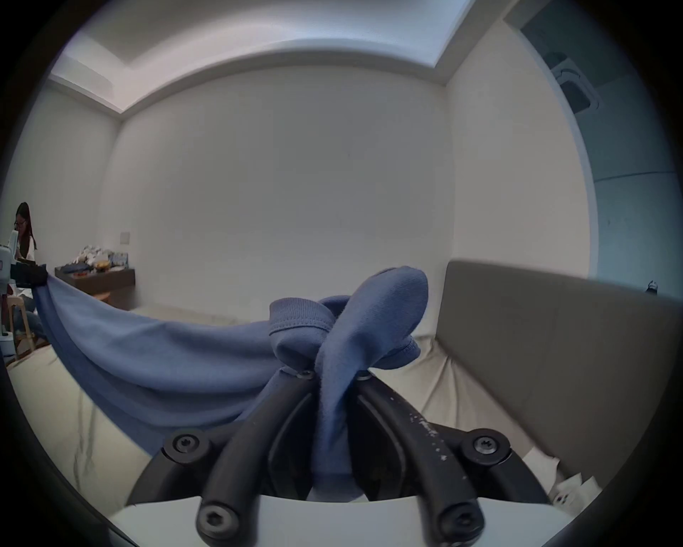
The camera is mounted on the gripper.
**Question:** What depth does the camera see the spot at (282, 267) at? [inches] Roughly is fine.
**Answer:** Approximately 42 inches

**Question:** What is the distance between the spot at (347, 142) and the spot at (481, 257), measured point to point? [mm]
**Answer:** Approximately 936 millimeters

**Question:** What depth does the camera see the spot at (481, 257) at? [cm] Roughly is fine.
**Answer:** Approximately 81 centimeters

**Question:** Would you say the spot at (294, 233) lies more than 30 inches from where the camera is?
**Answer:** Yes

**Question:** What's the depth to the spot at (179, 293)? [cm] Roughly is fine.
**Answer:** Approximately 108 centimeters

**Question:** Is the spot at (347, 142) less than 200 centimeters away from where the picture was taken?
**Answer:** Yes

